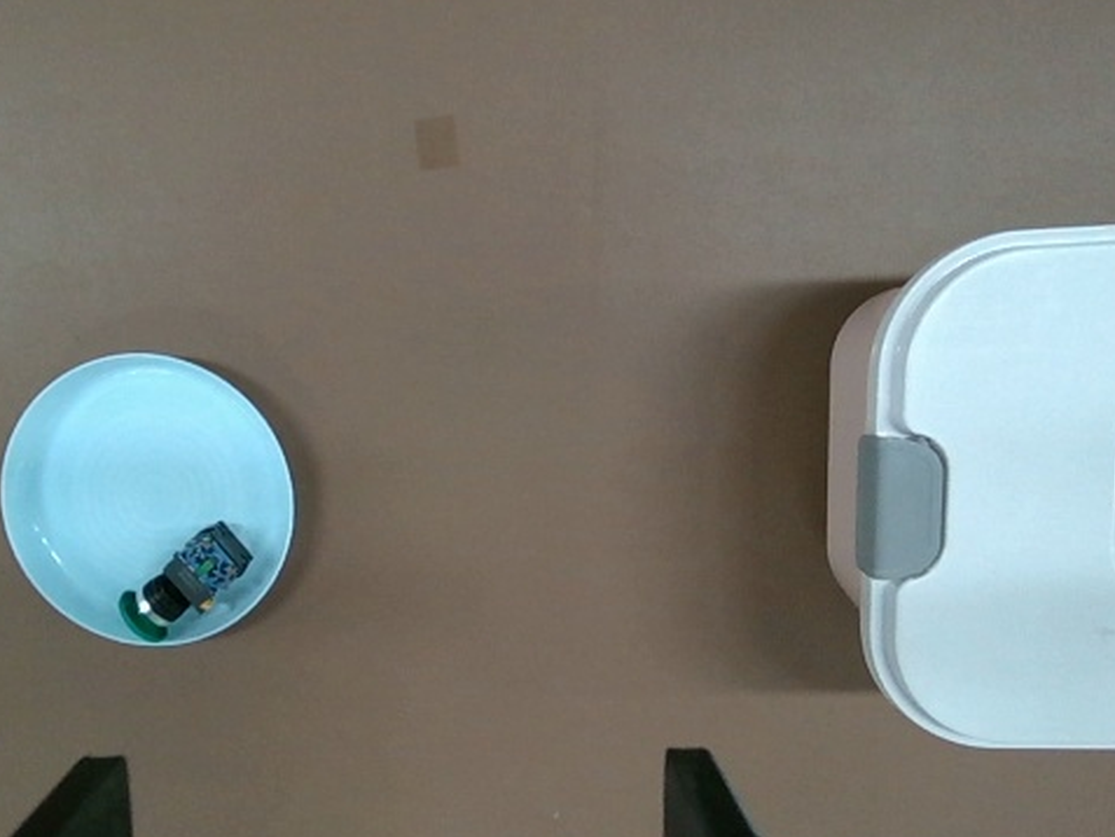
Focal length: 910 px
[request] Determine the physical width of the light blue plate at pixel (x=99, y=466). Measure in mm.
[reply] approximately 186 mm
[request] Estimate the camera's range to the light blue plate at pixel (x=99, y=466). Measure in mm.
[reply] approximately 572 mm
